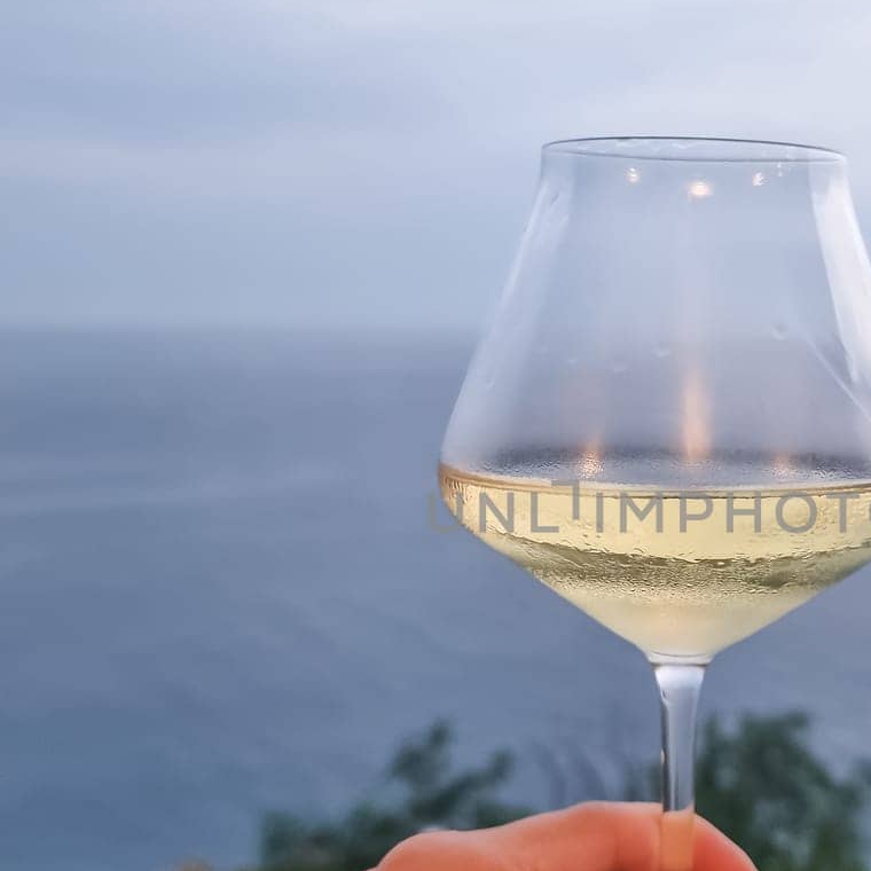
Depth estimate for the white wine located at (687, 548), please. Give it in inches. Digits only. 14.6
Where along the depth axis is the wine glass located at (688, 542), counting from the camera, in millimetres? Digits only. 370
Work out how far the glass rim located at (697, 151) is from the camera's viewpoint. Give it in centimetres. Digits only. 39.0
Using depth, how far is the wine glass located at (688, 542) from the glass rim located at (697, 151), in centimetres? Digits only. 7.8
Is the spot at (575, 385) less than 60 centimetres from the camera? Yes
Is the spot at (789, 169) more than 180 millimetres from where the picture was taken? Yes
